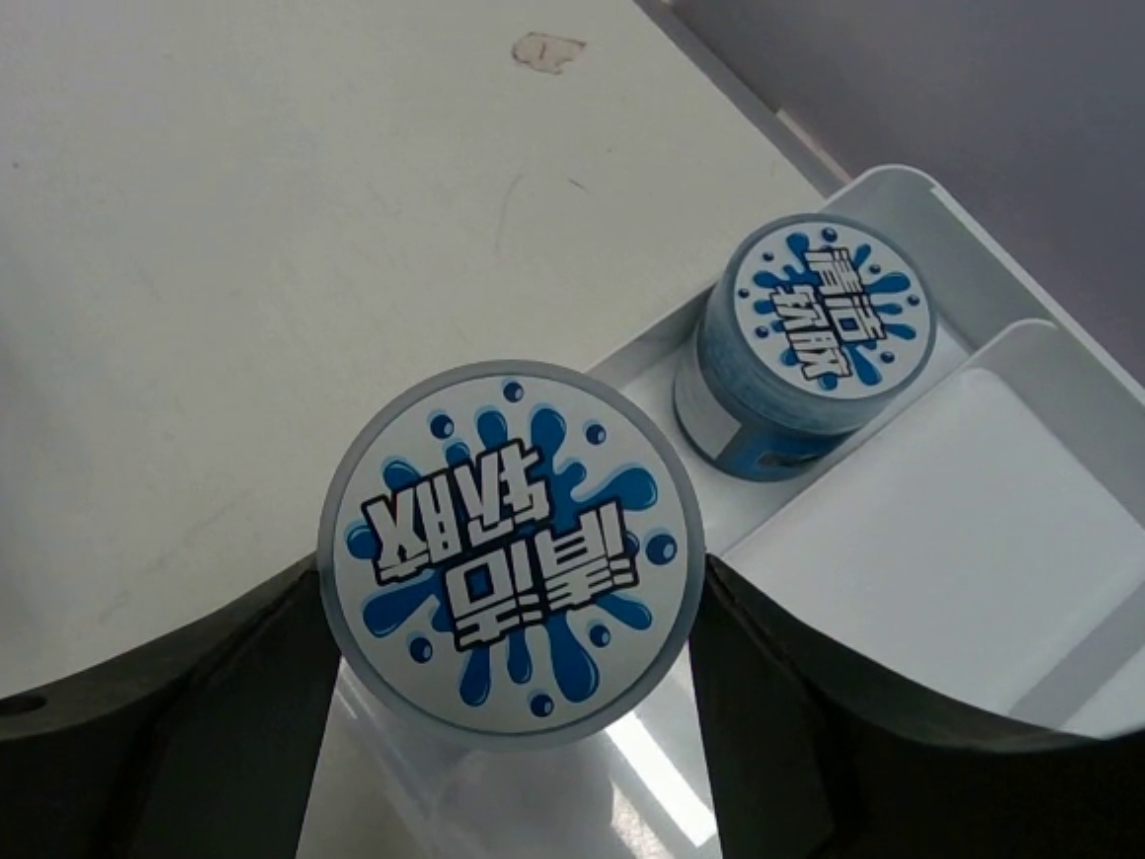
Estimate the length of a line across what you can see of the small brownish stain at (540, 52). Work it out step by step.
Actual span ≈ 2.9 cm
Edges: (512, 47), (578, 59)
Apparent span = √((578 - 512)² + (59 - 47)²) = 67 px
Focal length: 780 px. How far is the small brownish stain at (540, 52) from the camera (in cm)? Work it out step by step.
Distance = focal length · actual span / apparent span = 780 · 2.9 / 67 = 33.8 cm
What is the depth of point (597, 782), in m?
0.245
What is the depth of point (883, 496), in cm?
27.8
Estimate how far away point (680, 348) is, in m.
0.292
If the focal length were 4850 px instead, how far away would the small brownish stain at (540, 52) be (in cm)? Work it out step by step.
Distance = focal length · actual span / apparent span = 4850 · 2.9 / 67 = 209.9 cm
